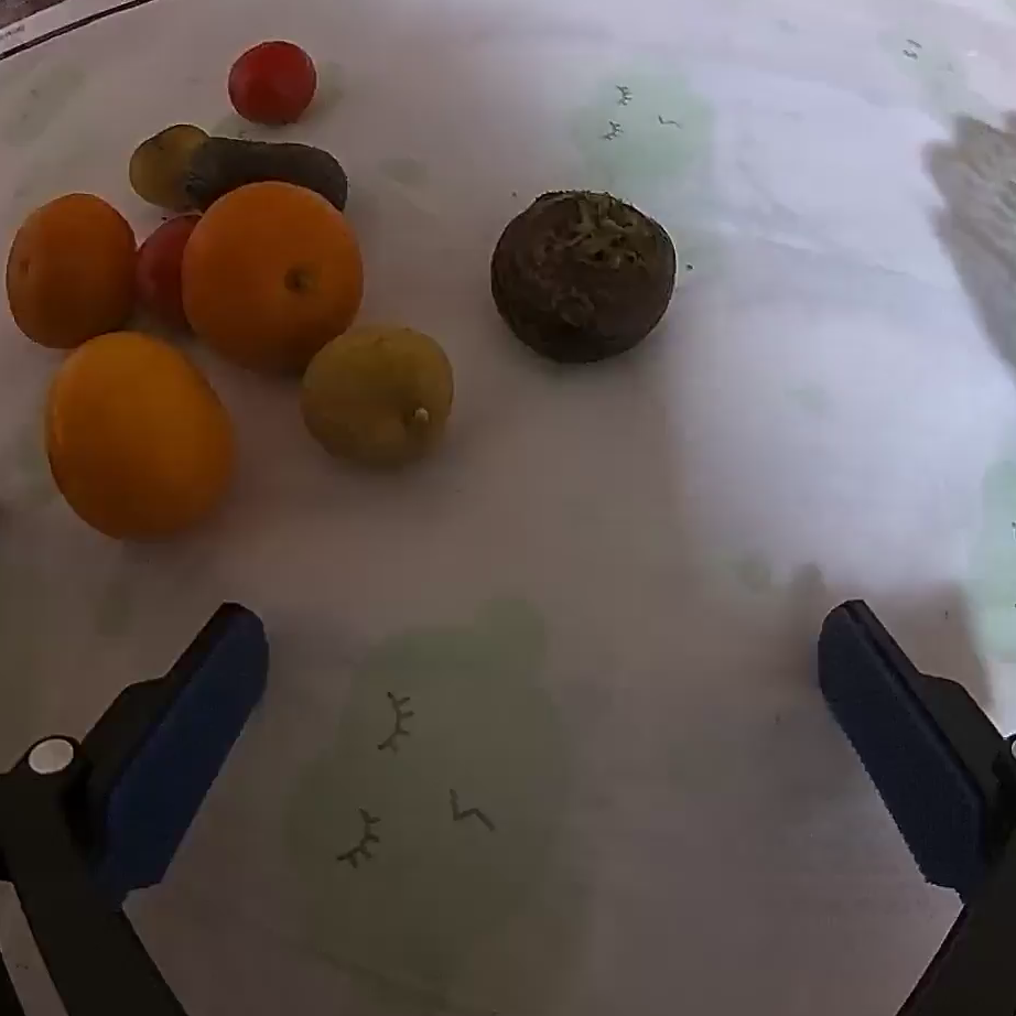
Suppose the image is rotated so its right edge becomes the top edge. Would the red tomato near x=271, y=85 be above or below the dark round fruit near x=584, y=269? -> below
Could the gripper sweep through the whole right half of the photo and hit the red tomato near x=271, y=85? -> no
